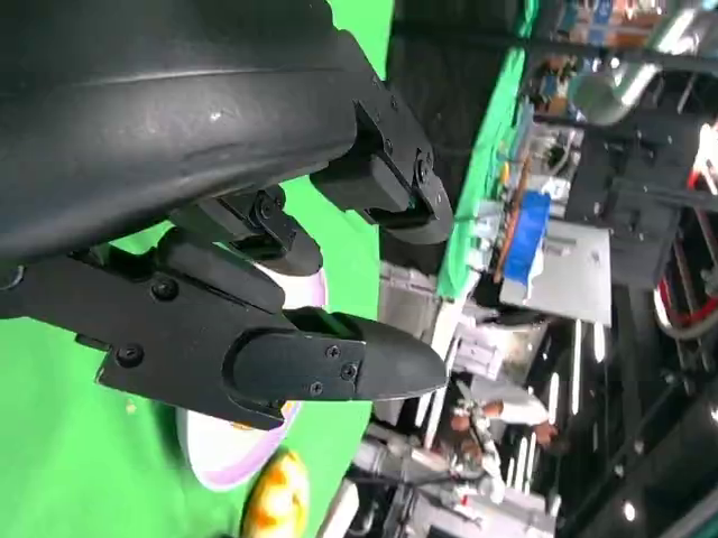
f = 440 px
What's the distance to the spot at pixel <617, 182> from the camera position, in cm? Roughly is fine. Roughly 218 centimetres.
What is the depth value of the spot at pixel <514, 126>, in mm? Roughly 1250 millimetres.
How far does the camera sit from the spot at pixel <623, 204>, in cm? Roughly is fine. Roughly 217 centimetres.
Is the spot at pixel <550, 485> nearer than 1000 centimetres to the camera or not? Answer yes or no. Yes.
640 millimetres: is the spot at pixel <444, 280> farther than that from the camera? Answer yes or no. Yes.
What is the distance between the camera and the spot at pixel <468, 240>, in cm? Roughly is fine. Roughly 110 centimetres.
